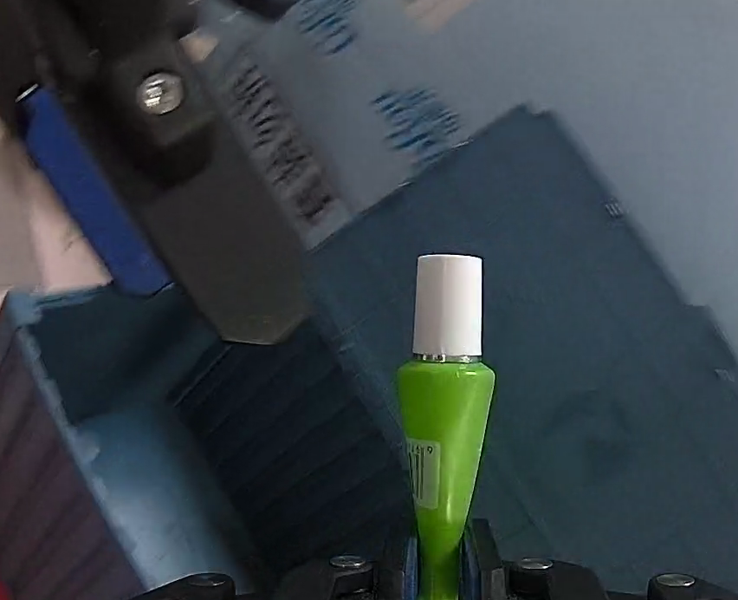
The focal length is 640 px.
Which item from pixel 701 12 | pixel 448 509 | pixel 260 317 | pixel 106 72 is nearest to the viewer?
pixel 106 72

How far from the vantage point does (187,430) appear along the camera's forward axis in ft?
0.881

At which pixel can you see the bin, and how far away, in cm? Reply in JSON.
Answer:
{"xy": [25, 464], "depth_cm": 15.5}

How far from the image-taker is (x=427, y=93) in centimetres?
28.2

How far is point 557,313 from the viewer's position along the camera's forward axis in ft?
0.663

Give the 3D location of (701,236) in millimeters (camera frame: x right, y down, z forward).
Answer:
(122, -26, 218)

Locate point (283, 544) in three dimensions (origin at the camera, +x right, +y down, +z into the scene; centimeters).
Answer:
(-3.6, 9.7, 24.7)

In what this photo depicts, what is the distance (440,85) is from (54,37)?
0.227 metres

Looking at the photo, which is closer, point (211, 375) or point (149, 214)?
point (149, 214)

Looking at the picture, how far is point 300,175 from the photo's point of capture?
0.327 metres

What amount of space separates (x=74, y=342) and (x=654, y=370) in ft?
0.587

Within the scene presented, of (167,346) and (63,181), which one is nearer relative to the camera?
(63,181)

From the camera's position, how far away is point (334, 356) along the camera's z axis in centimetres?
22.4

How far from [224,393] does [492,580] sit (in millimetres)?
179

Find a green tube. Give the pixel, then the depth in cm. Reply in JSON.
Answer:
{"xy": [445, 429], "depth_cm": 12.4}

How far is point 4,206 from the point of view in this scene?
265mm

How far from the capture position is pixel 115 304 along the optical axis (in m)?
0.176

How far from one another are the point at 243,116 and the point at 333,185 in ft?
0.247

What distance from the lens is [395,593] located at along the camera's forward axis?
0.089 m
